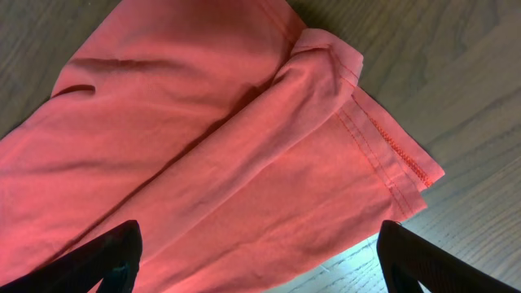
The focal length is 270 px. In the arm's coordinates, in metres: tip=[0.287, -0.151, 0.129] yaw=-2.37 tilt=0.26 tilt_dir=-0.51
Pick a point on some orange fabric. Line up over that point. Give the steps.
Orange fabric: pixel (208, 133)
Going straight down, the gripper lands at: (271, 157)
Gap right in the image ≈ -0.055 m
Gap up in the image ≈ 0.020 m
Image right, in the arm's axes = (cos(yaw), sin(yaw)) = (cos(-2.37), sin(-2.37)) = (-0.717, -0.697)
Image up, in the arm's axes = (-sin(yaw), cos(yaw)) = (0.697, -0.717)
Move = gap right * image right + gap up * image up = -0.055 * (-0.717, -0.697) + 0.020 * (0.697, -0.717) = (0.053, 0.024) m
New position = tip + move = (0.287, -0.151) + (0.053, 0.024) = (0.340, -0.127) m
Length of the move = sqrt(0.053^2 + 0.024^2) = 0.058 m
Already lined up (within 0.02 m)? 0.058 >= 0.02, so no
